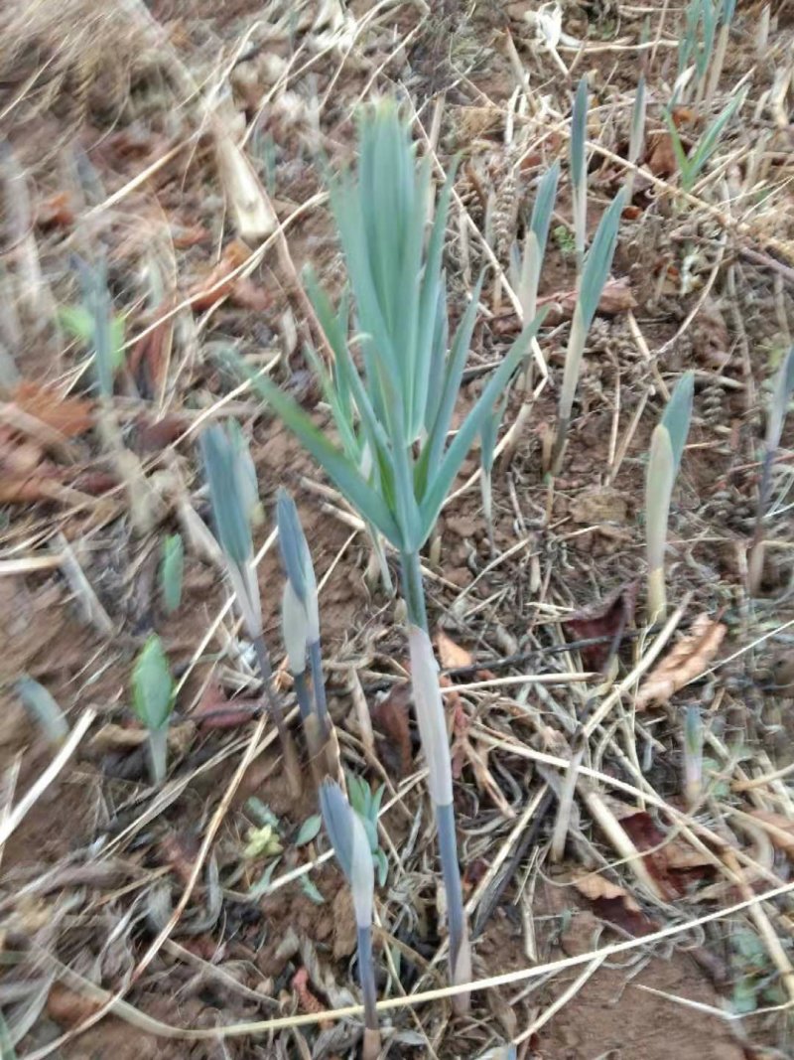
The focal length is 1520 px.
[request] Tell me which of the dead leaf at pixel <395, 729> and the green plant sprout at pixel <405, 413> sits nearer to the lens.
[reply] The green plant sprout
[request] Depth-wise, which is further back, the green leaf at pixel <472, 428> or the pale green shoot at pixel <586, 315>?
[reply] The pale green shoot
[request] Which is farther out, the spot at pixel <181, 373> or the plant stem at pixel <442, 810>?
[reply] The spot at pixel <181, 373>
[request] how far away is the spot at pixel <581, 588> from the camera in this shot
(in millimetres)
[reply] ~659 millimetres
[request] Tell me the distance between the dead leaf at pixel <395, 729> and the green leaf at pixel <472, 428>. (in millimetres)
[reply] ~190 millimetres
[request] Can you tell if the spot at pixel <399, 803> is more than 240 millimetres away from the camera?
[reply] Yes
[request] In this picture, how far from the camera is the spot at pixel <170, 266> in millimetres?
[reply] ~768 millimetres
